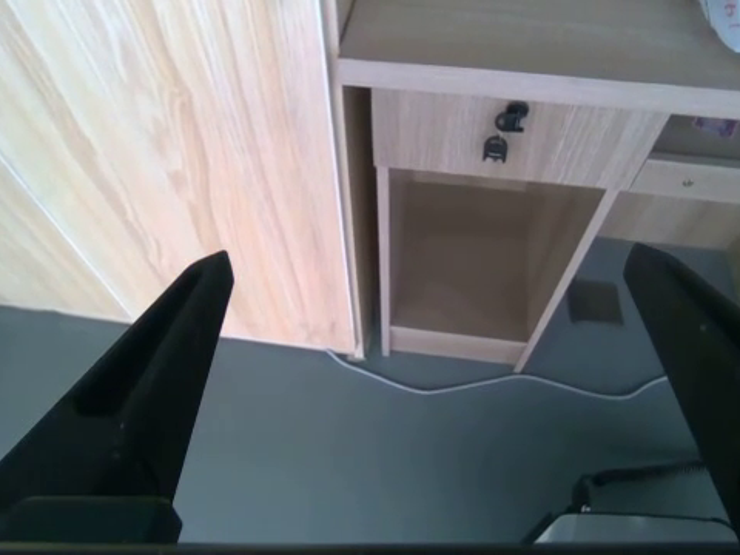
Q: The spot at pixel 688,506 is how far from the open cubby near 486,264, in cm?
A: 58.6
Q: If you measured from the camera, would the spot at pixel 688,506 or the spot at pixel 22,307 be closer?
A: spot at pixel 688,506
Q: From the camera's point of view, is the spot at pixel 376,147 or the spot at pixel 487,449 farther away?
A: spot at pixel 487,449
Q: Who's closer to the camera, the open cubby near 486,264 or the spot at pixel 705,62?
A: spot at pixel 705,62
